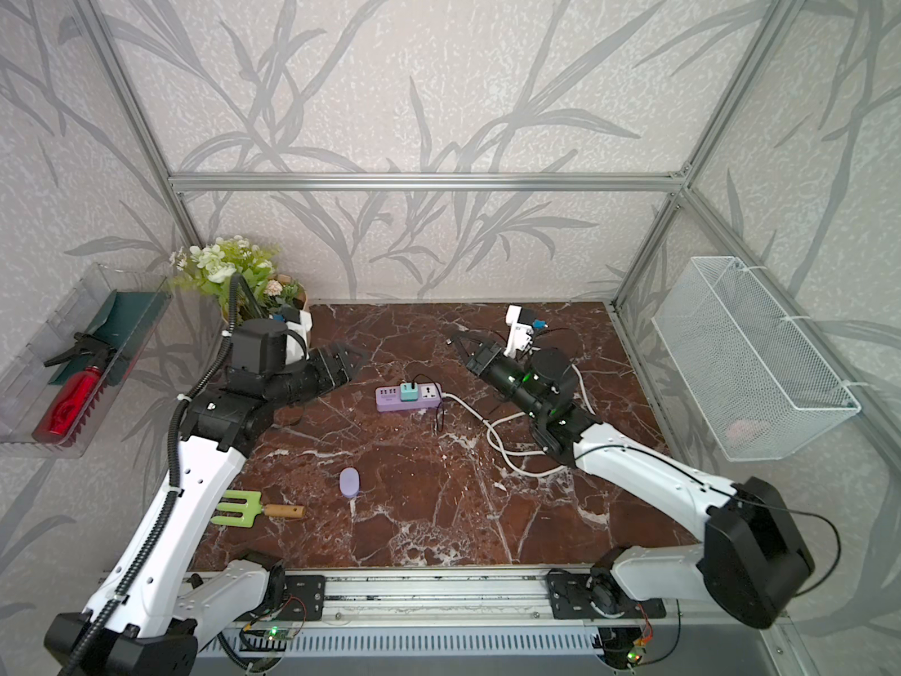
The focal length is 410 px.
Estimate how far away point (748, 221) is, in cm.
81.7
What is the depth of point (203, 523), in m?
0.44
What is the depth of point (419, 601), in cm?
75.6
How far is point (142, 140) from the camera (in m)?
0.86
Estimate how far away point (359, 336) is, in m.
1.16
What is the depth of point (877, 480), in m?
0.60
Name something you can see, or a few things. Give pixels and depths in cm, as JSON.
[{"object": "white wire mesh basket", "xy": [771, 395], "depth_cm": 62.1}, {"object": "green garden fork wooden handle", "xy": [270, 510], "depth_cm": 83.5}, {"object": "red spray bottle", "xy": [75, 406], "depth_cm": 60.0}]
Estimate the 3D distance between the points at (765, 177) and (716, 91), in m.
0.21
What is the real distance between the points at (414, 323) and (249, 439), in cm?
74.6
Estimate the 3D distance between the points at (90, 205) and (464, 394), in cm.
86.1
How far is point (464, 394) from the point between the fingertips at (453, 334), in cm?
32.1
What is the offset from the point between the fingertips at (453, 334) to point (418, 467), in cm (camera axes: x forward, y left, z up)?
16.0, 5.8, -29.1
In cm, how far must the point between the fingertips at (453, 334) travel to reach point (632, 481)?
35.9
